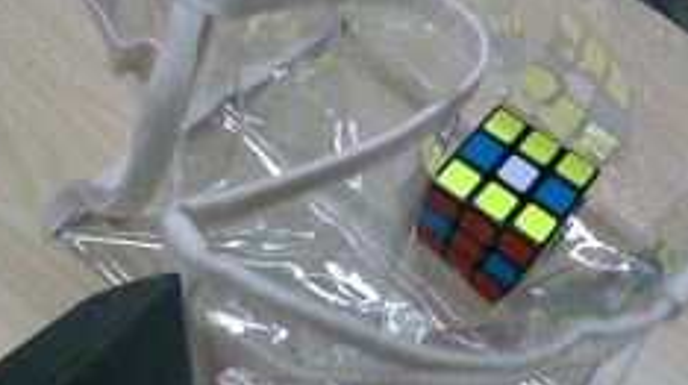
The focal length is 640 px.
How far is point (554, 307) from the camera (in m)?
0.308
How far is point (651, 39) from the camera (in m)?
0.426
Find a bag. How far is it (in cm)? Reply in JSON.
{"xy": [427, 207], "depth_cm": 29.4}
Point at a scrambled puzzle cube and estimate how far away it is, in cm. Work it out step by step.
Pixel: (507, 189)
Endpoints: (448, 260), (555, 139)
Span in pixels = √((555 - 448)² + (260 - 139)²) = 162 px
Real span ≈ 7.5 cm
Distance from the camera = focal length · real span / span in pixels = 640 · 7.5 / 162 = 29.6 cm
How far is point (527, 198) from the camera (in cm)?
27.3
